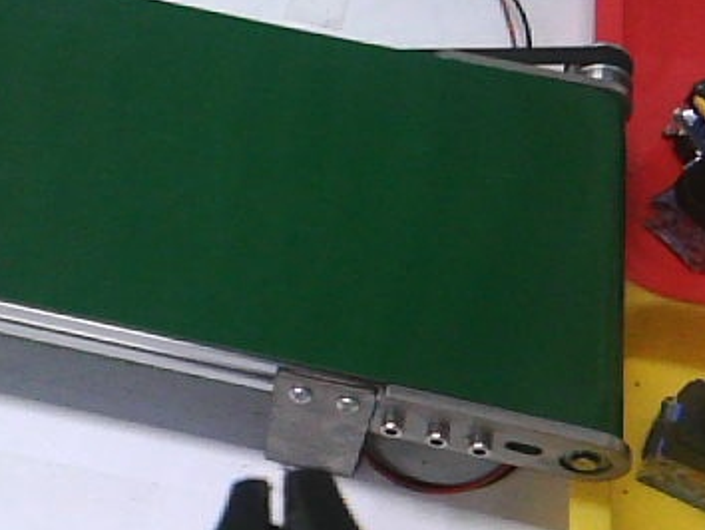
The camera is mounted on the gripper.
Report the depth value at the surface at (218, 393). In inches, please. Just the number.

14.7

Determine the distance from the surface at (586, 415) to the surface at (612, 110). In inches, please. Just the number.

5.2

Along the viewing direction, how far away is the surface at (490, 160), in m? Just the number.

0.367

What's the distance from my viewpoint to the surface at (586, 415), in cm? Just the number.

31.3

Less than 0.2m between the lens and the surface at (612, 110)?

no

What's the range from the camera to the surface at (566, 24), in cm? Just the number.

52.0

